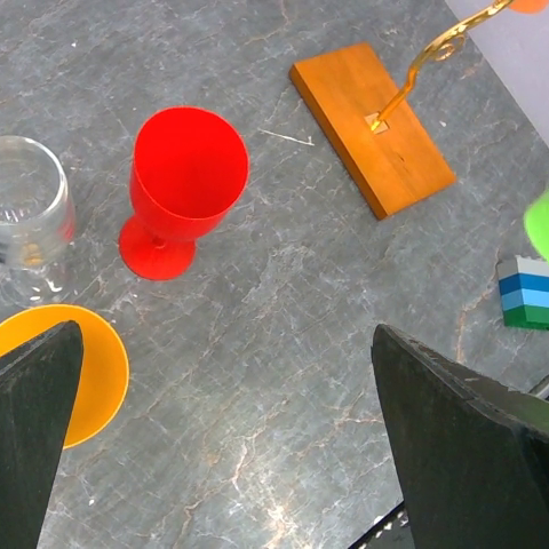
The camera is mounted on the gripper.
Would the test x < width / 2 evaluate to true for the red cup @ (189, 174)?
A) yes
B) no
A) yes
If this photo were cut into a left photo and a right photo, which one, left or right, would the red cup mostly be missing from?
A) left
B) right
B) right
